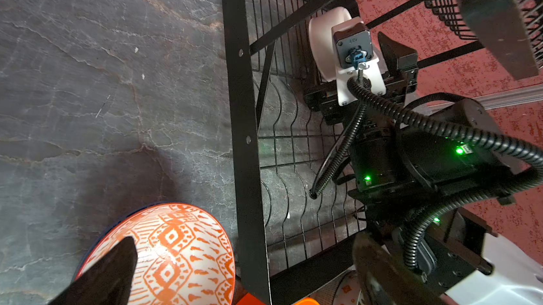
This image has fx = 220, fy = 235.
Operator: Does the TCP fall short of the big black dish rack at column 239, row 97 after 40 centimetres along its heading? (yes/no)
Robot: no
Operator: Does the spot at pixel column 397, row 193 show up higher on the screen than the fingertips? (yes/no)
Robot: yes
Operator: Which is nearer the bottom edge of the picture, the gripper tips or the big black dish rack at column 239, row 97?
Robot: the gripper tips
